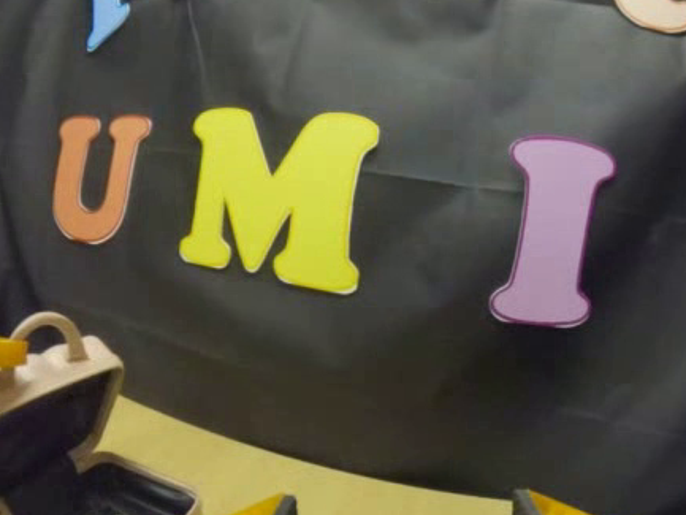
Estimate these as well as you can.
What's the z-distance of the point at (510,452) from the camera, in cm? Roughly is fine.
75 cm.
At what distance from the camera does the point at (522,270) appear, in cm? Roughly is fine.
71 cm.
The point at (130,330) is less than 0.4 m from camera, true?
Nope.
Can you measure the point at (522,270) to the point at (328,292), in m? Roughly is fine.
0.30 m.
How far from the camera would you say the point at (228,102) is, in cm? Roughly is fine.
88 cm.
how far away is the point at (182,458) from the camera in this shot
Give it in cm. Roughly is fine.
87 cm.
